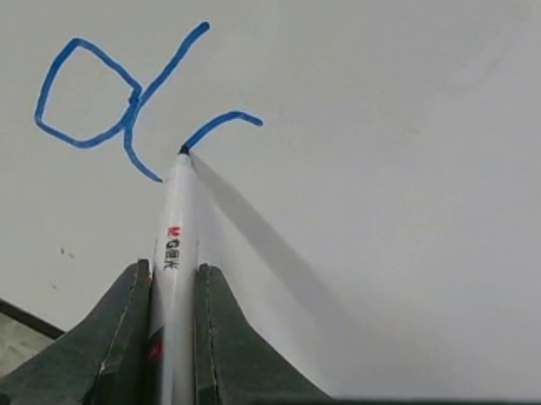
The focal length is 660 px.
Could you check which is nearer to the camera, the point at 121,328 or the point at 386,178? the point at 121,328
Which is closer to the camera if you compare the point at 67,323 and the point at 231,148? the point at 231,148
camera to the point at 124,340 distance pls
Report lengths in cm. ~10.1cm
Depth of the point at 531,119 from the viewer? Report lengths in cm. ~16.9cm
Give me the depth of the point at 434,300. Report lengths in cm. ~19.4cm
